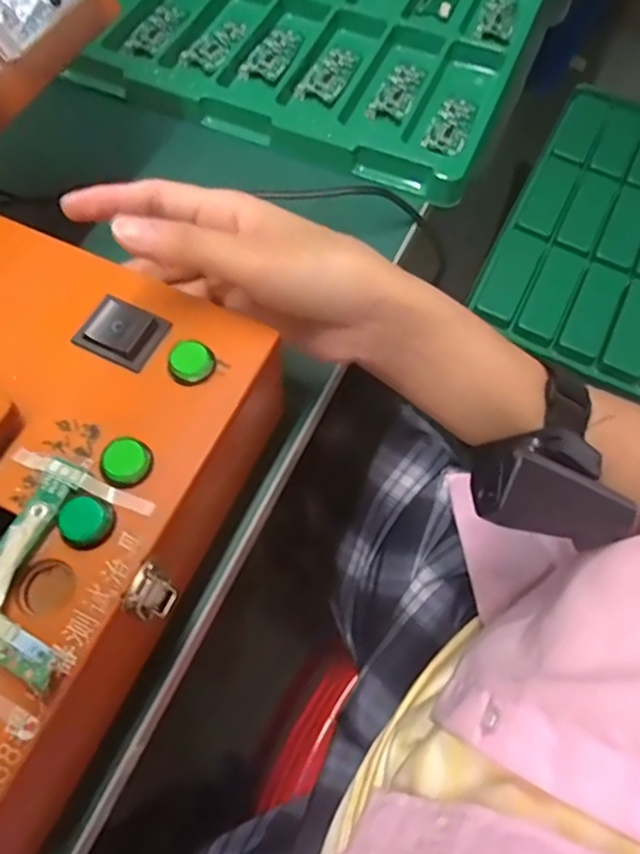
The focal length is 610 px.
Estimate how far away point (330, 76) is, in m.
0.41
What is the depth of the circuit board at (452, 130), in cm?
39.1
